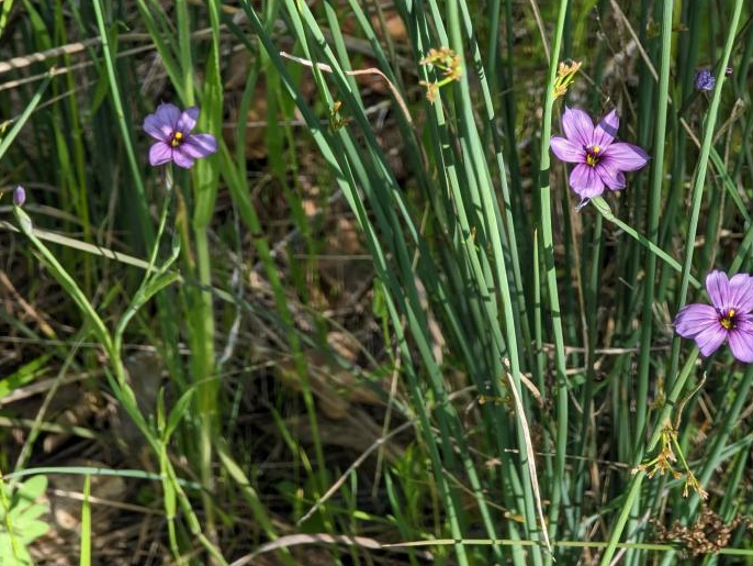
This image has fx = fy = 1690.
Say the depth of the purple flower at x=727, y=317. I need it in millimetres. Approximately 466 millimetres.
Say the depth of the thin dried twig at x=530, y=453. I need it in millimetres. Approximately 466 millimetres.
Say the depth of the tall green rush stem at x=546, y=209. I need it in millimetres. Approximately 443 millimetres.
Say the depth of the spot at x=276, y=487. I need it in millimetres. Approximately 666 millimetres.
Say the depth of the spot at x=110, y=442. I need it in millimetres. Approximately 692 millimetres.
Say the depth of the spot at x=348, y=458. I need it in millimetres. Approximately 694 millimetres.
